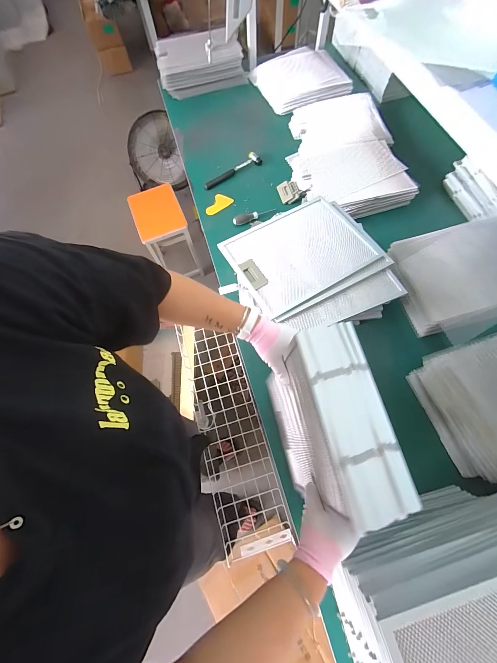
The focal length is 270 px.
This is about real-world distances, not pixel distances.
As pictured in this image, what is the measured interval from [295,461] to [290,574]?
243 millimetres

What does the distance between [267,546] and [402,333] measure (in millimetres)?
695

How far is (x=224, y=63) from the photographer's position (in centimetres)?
115.4

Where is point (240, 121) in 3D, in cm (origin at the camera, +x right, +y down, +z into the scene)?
(-3.6, -94.4, 123.3)

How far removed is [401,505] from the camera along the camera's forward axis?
322 millimetres

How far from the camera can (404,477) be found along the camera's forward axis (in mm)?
342

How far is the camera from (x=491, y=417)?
1.932 feet

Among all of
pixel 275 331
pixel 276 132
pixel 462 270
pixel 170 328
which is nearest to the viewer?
pixel 275 331

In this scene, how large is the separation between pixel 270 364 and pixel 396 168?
0.822 meters

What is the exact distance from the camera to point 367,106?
1014 millimetres

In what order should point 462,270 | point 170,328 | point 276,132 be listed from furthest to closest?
point 170,328, point 276,132, point 462,270

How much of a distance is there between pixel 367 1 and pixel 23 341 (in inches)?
33.53

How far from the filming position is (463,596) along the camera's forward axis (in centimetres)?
28.3

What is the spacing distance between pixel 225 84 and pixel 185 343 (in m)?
1.156

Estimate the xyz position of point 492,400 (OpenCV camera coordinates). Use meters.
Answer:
(0.533, 0.150, 0.597)

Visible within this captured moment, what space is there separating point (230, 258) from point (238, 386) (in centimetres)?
44.0

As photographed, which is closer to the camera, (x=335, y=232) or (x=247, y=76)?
(x=335, y=232)

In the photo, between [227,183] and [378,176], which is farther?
[227,183]

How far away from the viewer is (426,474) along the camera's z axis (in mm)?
638

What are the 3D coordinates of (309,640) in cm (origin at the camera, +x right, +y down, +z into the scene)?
(24.1, 121.3, 107.3)

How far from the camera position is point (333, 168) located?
905mm

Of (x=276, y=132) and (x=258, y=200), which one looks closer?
(x=258, y=200)

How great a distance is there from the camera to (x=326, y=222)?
2.424 ft
